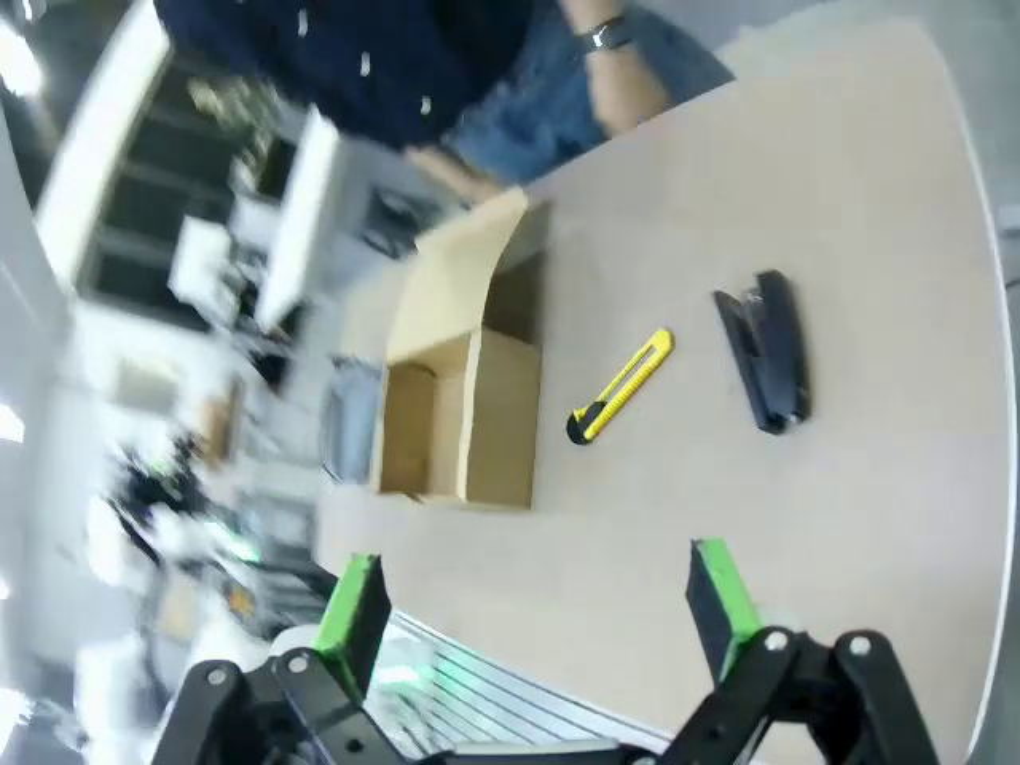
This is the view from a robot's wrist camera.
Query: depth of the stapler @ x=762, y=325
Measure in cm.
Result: 39.2
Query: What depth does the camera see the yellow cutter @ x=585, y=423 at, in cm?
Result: 55.6
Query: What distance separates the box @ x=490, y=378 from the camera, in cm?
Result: 60.0
